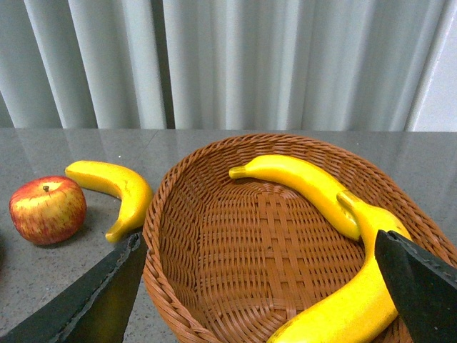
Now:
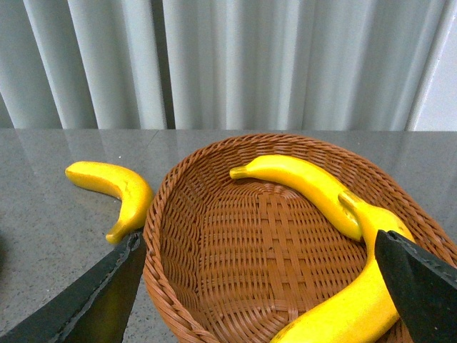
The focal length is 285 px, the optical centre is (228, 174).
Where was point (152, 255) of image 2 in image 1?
[151, 254]
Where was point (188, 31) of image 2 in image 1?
[188, 31]
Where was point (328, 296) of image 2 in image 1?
[326, 295]
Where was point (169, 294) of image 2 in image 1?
[168, 292]
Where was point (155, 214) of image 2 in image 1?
[154, 213]
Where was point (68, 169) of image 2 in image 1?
[67, 168]
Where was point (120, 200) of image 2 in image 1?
[119, 199]
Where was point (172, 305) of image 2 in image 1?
[171, 303]
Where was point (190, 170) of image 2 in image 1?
[189, 169]
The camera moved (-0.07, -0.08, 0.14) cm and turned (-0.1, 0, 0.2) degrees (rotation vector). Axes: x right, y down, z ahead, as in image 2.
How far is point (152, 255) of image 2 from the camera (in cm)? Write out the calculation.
Match in image 1: (151, 254)
Lens distortion: small
Corrected for the turn = (151, 254) rotated by (0.1, 0, -0.2) degrees = (151, 254)
Parallax in x = 151 - 152 = -1 px, too small to triangulate
Depth ≈ 21.9 cm
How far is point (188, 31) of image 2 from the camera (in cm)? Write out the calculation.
Match in image 1: (188, 31)
Lens distortion: small
Corrected for the turn = (188, 31) rotated by (0.1, 0, -0.2) degrees = (187, 31)
Parallax in x = 187 - 188 = -1 px, too small to triangulate
Depth ≈ 54.6 cm
